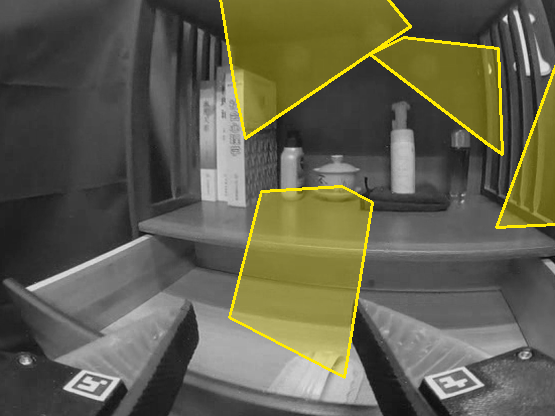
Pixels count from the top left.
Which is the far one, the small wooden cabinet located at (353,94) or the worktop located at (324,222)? That would be the small wooden cabinet.
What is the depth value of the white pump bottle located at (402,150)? About 0.546 m from the camera.
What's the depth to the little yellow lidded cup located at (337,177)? 0.546 m.
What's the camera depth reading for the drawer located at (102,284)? Depth: 0.330 m.
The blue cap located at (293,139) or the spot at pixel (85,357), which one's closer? Going with the spot at pixel (85,357).
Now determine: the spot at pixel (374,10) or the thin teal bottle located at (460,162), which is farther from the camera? My answer is the thin teal bottle located at (460,162).
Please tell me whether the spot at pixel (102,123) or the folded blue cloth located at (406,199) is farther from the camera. My answer is the spot at pixel (102,123).
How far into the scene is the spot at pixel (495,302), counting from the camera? The camera is 0.364 m from the spot at pixel (495,302).
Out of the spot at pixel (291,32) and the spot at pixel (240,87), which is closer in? Looks like the spot at pixel (240,87).
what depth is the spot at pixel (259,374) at I'd say 0.280 m.
